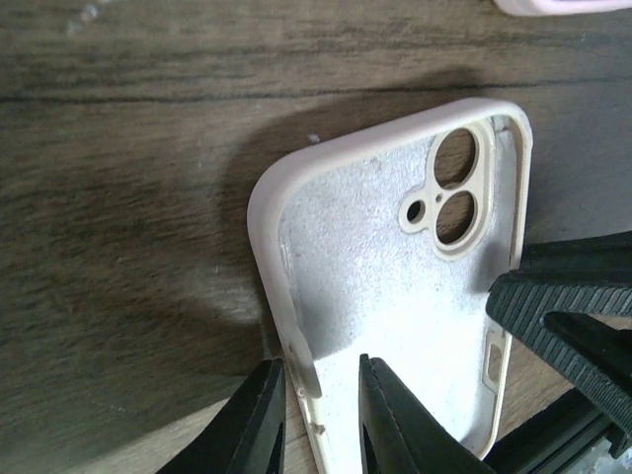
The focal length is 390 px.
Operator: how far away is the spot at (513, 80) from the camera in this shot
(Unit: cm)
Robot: 10.8 cm
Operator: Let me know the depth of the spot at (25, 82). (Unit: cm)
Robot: 5.5 cm
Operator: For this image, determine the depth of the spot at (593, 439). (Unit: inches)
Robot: 11.7 in
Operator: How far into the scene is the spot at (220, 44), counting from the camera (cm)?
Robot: 6.7 cm
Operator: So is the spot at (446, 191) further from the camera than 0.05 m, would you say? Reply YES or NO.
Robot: YES
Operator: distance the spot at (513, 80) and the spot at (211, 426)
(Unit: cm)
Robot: 11.3 cm
